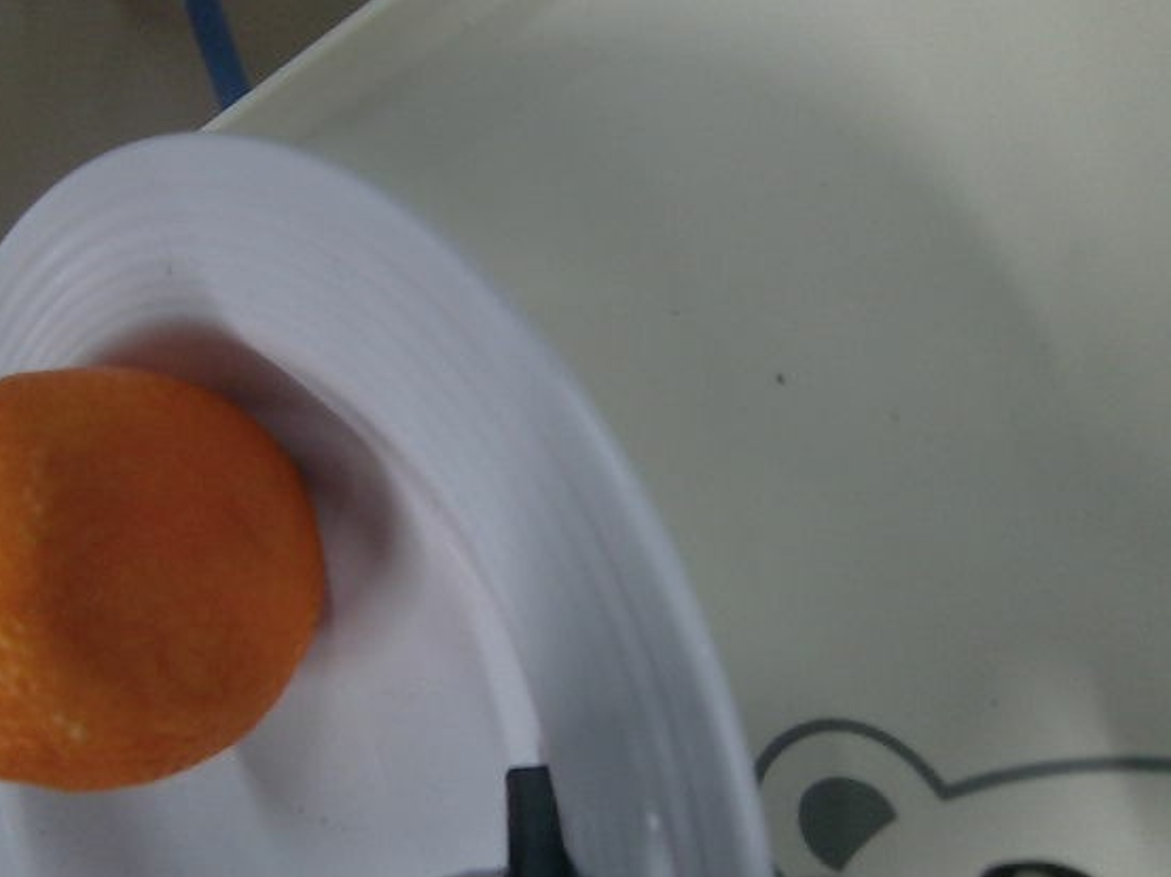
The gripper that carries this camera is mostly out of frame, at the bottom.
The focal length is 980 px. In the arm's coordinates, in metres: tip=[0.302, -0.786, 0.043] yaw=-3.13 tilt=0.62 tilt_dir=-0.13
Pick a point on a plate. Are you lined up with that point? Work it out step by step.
Plate: pixel (515, 621)
Spot straight below the gripper: (655, 784)
Error right in the image: about 0.011 m, after correcting for the viewing angle (in raw pixels, the point is left of the landing spot)
Error up in the image: about 0.041 m
Image right, in the arm's axes = (cos(yaw), sin(yaw)) = (cos(-3.13), sin(-3.13)) = (-1.000, -0.012)
Image up, in the arm's axes = (-sin(yaw), cos(yaw)) = (0.012, -1.000)
Move = error right * image right + error up * image up = 0.011 * (-1.000, -0.012) + 0.041 * (0.012, -1.000) = (-0.011, -0.041) m
Target = tip + move = (0.302, -0.786) + (-0.011, -0.041) = (0.291, -0.827) m
Distance to move = sqrt((-0.011)^2 + (-0.041)^2) = 0.042 m
Lined up (within 0.02 m)? 0.042 >= 0.02, so no
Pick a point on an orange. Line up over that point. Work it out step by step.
Orange: pixel (85, 585)
Spot straight below the gripper: (655, 784)
Error right in the image: about -0.045 m
Error up in the image: about 0.045 m
Image right, in the arm's axes = (cos(yaw), sin(yaw)) = (cos(-3.13), sin(-3.13)) = (-1.000, -0.012)
Image up, in the arm's axes = (-sin(yaw), cos(yaw)) = (0.012, -1.000)
Move = error right * image right + error up * image up = -0.045 * (-1.000, -0.012) + 0.045 * (0.012, -1.000) = (0.046, -0.044) m
Target = tip + move = (0.302, -0.786) + (0.046, -0.044) = (0.348, -0.830) m
Distance to move = sqrt(0.046^2 + (-0.044)^2) = 0.064 m
Lined up before the move (within 0.02 m)? 0.064 >= 0.02, so no
